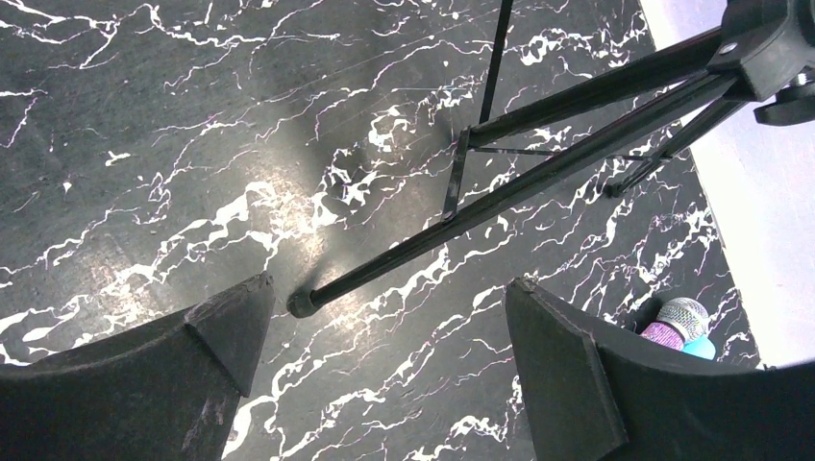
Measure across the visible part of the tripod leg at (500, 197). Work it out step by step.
True span ~ 30.4 cm
Edges: (289, 310), (726, 77)
Apparent span = sqrt((726 - 289)**2 + (310 - 77)**2) = 495 px
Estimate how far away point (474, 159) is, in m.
0.407
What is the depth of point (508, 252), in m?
0.424
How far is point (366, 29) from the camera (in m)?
0.361
